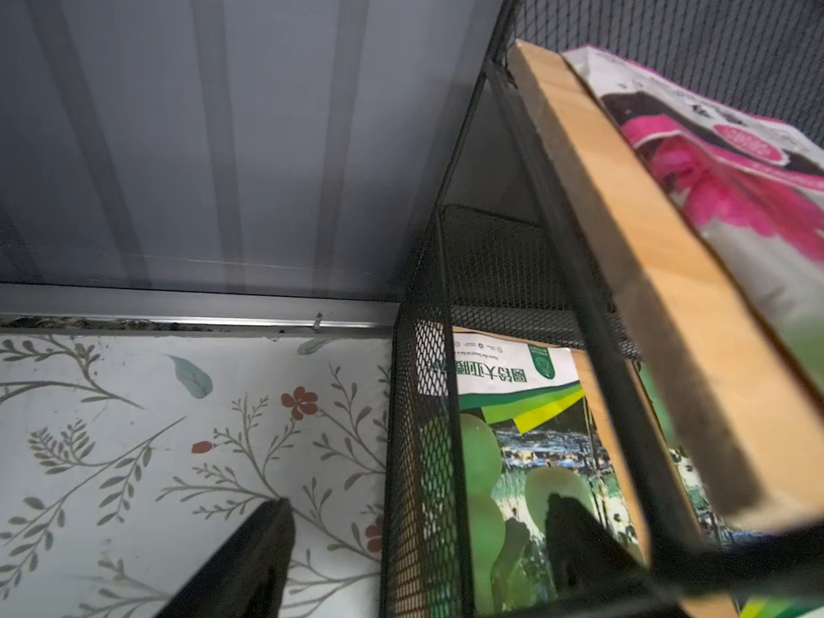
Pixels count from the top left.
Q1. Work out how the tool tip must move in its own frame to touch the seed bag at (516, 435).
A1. Right: 0.060 m, then down: 0.076 m, then forward: 0.102 m.

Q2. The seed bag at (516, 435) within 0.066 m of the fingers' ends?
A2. No.

